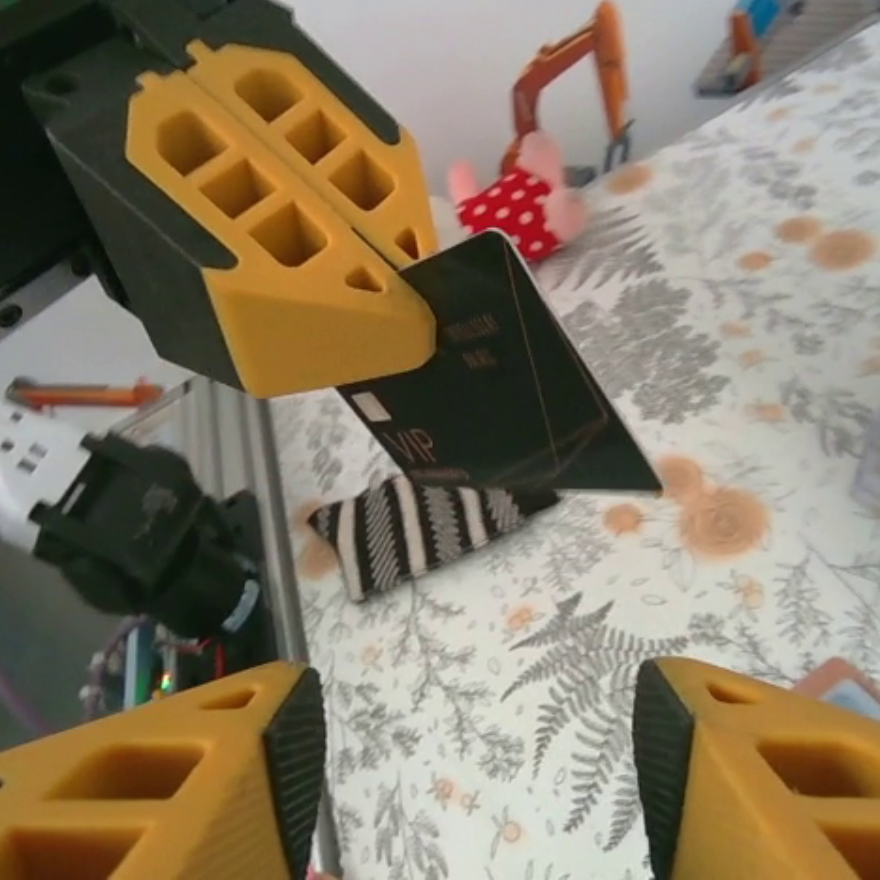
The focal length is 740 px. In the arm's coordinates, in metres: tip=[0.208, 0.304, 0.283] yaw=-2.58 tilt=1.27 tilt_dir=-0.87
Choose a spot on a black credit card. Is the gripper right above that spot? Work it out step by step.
Black credit card: at (493, 380)
Where the gripper would land: below the picture
Offset right in the picture ≈ 0.003 m
Offset up in the picture ≈ 0.062 m
Picture right, in the arm's axes = (cos(yaw), sin(yaw)) = (cos(-2.58), sin(-2.58)) = (-0.846, -0.533)
Picture up, in the arm's axes = (-sin(yaw), cos(yaw)) = (0.533, -0.846)
Move = offset right · picture right + offset up · picture up = 0.003 · (-0.846, -0.533) + 0.062 · (0.533, -0.846) = (0.031, -0.054) m
New position = tip + move = (0.208, 0.304) + (0.031, -0.054) = (0.239, 0.250) m
Length of the move = √(0.031² + (-0.054)²) = 0.062 m
Lined up (within 0.02 m)? 0.062 ≥ 0.02, so no
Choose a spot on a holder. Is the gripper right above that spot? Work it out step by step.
Holder: at (850, 689)
Where the gripper would land: below the picture
Offset right in the picture ≈ 0.062 m
Offset up in the picture ≈ 0.100 m
Picture right, in the arm's axes = (cos(yaw), sin(yaw)) = (cos(-2.58), sin(-2.58)) = (-0.846, -0.533)
Picture up, in the arm's axes = (-sin(yaw), cos(yaw)) = (0.533, -0.846)
Move = offset right · picture right + offset up · picture up = 0.062 · (-0.846, -0.533) + 0.100 · (0.533, -0.846) = (0.001, -0.118) m
New position = tip + move = (0.208, 0.304) + (0.001, -0.118) = (0.209, 0.186) m
Length of the move = √(0.001² + (-0.118)²) = 0.118 m
Lined up (within 0.02 m)? 0.118 ≥ 0.02, so no
